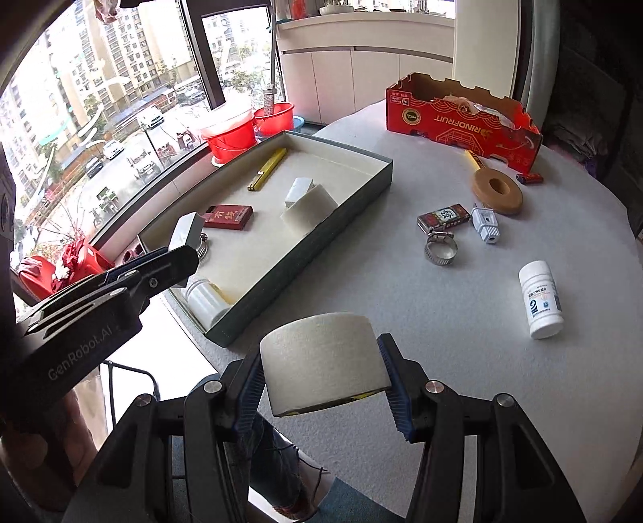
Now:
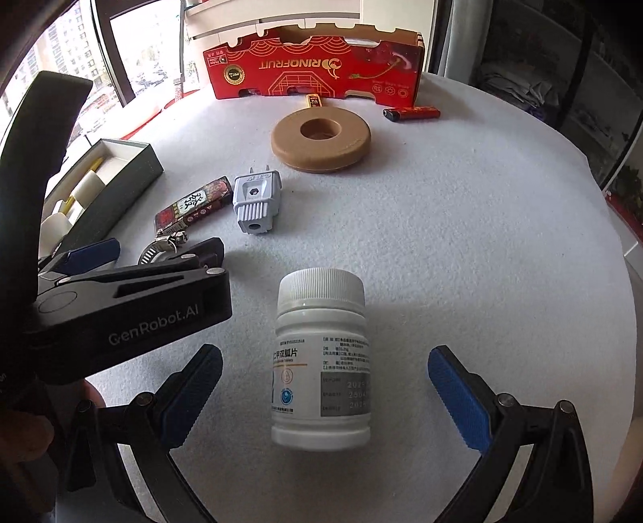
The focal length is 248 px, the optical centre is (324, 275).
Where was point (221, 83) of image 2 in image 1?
[397, 119]
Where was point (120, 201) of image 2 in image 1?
[370, 195]
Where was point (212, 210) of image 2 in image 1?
[459, 223]
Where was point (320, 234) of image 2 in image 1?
[515, 249]
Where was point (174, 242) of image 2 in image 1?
[449, 237]
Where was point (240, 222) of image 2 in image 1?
[487, 235]
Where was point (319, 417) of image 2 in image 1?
[557, 310]
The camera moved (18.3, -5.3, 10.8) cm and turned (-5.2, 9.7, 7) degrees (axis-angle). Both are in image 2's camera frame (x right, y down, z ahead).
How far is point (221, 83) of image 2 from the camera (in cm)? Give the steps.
Same point in image 1: (397, 119)
Lens distortion: too large to triangulate
Depth by eye ≈ 25.5 cm
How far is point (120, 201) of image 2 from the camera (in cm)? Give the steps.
Same point in image 1: (370, 195)
Lens distortion: too large to triangulate
Depth by eye ≈ 16.4 cm
